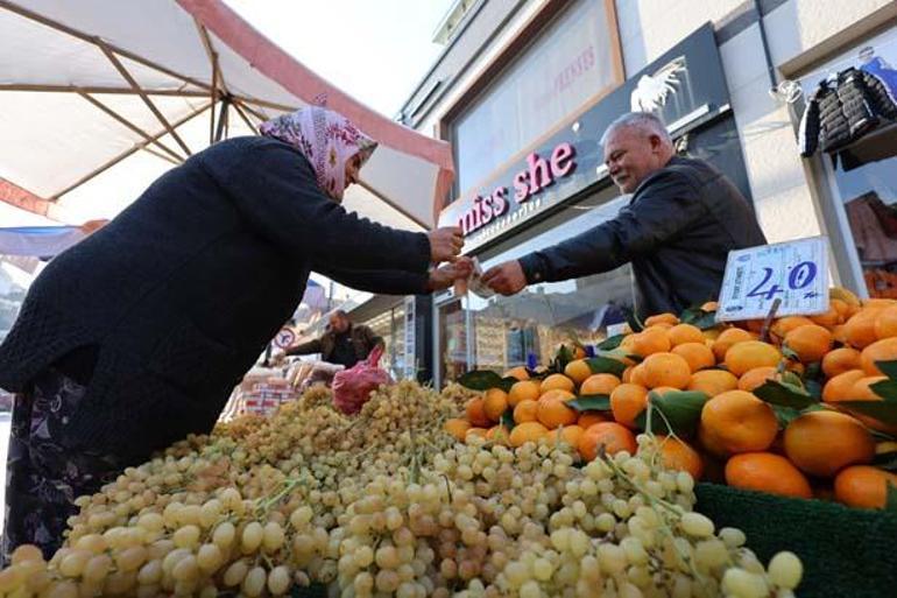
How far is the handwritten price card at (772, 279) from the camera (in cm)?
91.3
